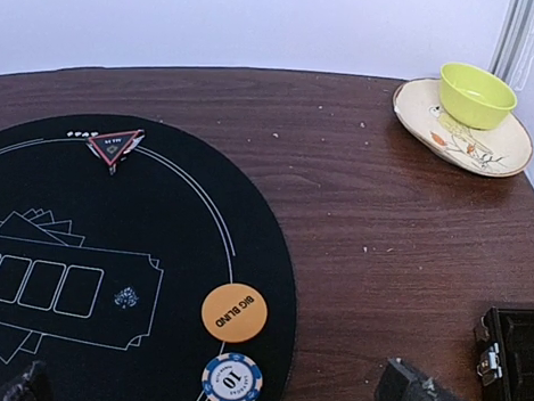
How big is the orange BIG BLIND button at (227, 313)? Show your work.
True span: about 4.8 cm
Edges: (202, 313), (267, 313)
Span in the image = 267 - 202 = 65 px
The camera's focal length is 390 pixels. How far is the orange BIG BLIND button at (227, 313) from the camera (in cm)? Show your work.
Distance = focal length * true span / span in the image = 390 * 4.8 / 65 = 28.8 cm
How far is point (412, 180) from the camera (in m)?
0.375
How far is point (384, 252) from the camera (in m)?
0.314
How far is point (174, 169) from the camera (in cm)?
39.4
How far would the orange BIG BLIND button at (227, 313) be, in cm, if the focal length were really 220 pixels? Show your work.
Distance = focal length * true span / span in the image = 220 * 4.8 / 65 = 16.2 cm
